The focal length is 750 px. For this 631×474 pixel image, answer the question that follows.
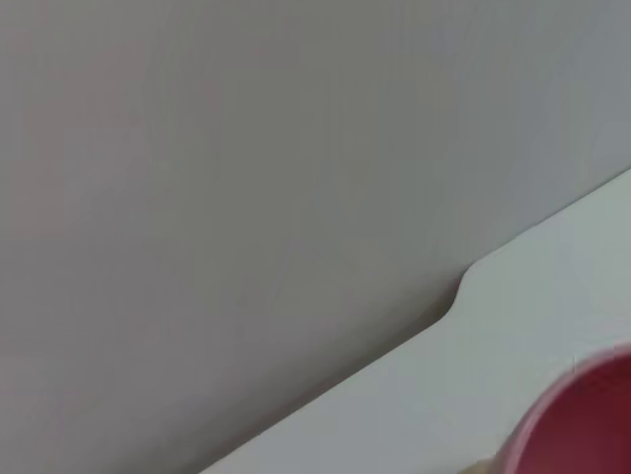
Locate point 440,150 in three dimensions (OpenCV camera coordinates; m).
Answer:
(0.071, -0.049, 0.428)

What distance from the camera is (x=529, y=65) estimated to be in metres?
0.436

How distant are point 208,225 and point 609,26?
0.284 metres

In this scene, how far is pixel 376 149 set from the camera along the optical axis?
39.3 cm

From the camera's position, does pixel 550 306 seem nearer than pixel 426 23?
No

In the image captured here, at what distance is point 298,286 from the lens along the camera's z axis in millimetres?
417

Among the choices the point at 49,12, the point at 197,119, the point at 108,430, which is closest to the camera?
the point at 49,12

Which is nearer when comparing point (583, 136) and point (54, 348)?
point (54, 348)

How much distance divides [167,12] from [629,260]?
36.7cm

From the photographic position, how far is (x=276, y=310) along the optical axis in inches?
16.35

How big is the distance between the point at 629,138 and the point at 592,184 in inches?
1.66

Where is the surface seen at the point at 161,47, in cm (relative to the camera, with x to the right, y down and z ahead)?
(-5.9, -7.2, 28.3)

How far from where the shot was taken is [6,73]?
0.252 metres

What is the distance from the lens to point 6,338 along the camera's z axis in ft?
1.027

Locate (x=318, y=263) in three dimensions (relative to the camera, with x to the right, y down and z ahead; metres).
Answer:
(0.002, 0.015, 0.416)

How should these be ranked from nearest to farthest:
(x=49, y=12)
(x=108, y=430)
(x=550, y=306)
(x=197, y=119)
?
(x=49, y=12)
(x=197, y=119)
(x=108, y=430)
(x=550, y=306)

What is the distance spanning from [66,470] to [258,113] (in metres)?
0.207

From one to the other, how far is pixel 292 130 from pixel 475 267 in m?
0.219

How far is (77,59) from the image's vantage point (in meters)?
0.265

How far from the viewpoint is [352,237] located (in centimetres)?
42.2

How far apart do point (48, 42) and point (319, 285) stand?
0.218 metres

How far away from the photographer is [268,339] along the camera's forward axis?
1.395 ft

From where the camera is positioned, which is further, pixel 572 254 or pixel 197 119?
pixel 572 254
